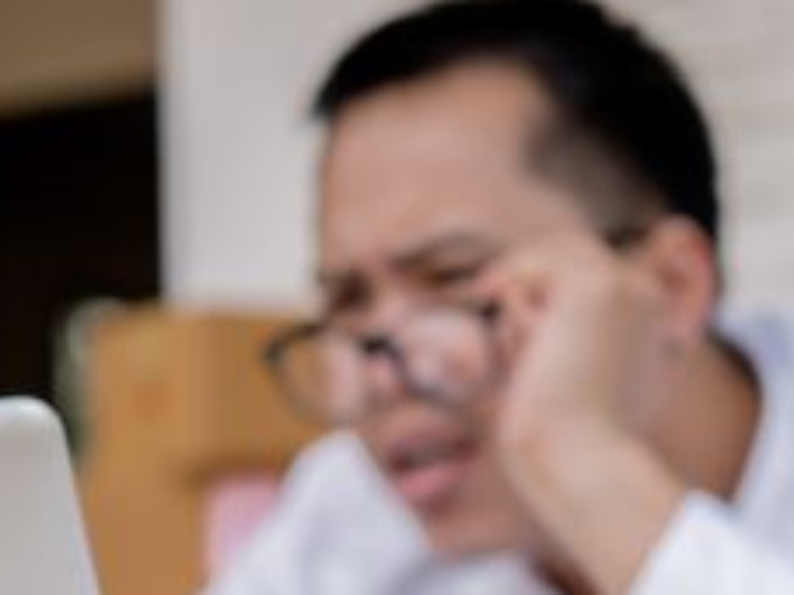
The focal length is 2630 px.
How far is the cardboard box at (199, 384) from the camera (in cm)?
331.8
